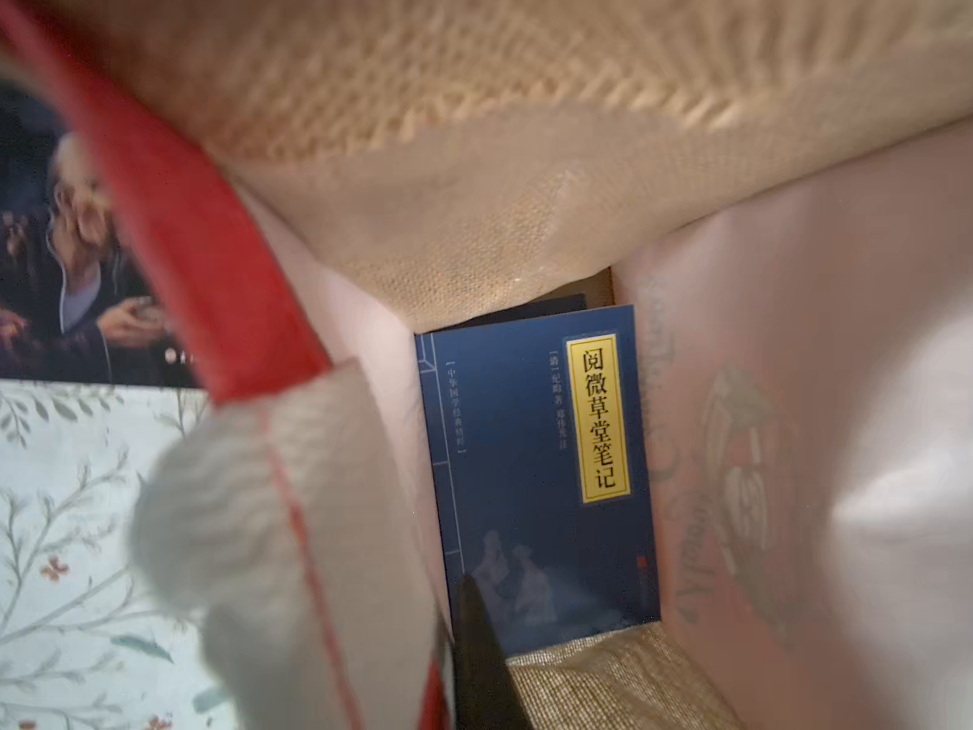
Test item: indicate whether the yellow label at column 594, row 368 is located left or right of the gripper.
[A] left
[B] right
[B]
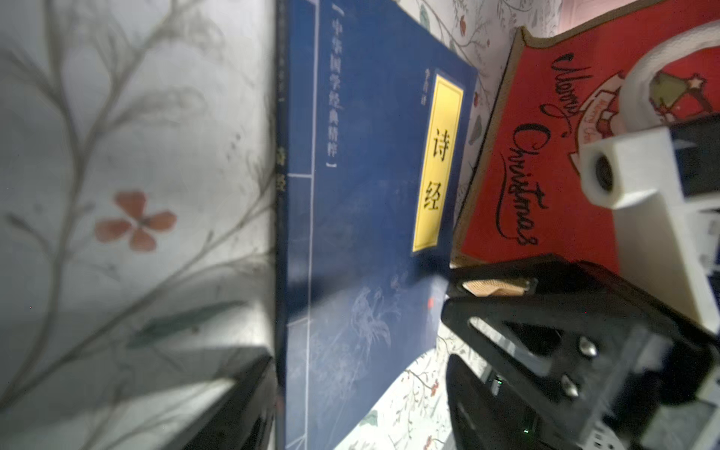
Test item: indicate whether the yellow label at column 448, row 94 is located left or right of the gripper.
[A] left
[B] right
[B]
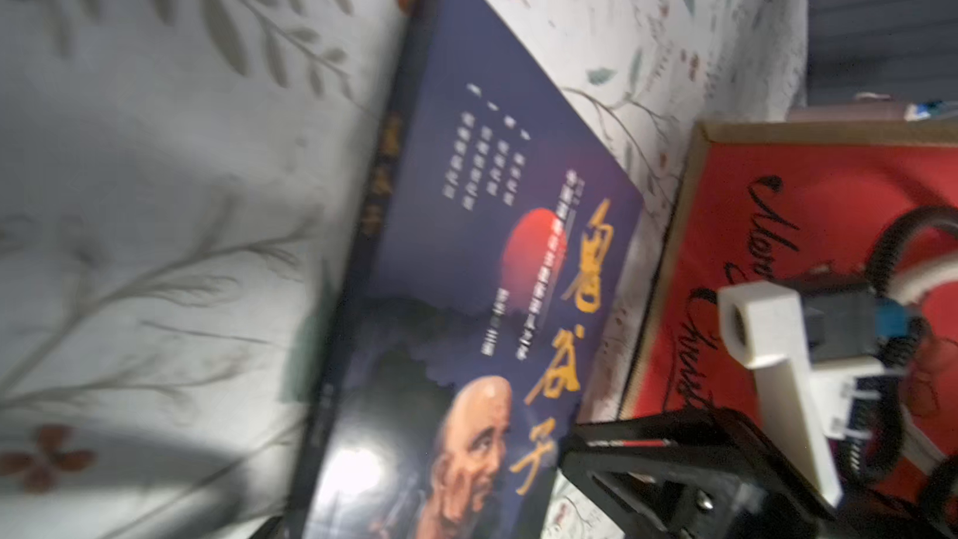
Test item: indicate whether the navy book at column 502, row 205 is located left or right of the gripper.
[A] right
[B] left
[A]
